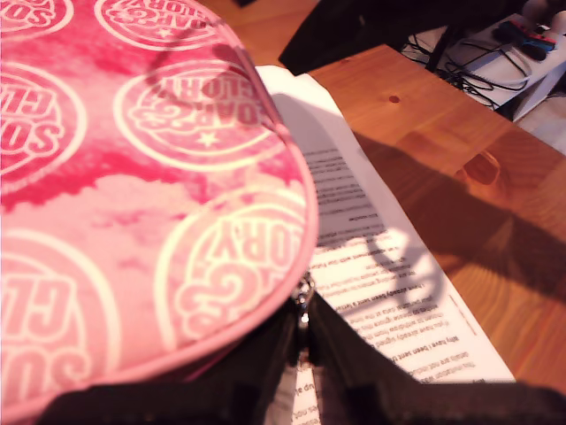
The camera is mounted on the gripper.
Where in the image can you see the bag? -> 133,177
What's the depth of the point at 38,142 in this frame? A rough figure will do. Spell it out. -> Ten centimetres.
